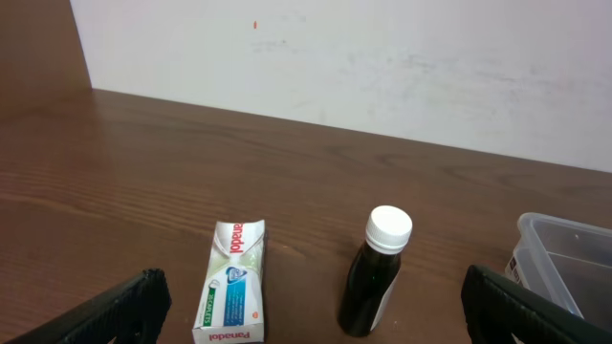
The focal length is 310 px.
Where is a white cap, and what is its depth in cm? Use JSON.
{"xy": [389, 223], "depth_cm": 21.3}
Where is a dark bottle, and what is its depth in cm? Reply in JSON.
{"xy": [375, 268], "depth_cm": 22.0}
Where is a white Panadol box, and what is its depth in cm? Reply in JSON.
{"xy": [230, 310], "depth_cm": 23.3}
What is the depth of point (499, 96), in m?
0.55
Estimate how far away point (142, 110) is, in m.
0.61
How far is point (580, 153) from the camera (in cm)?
57.2
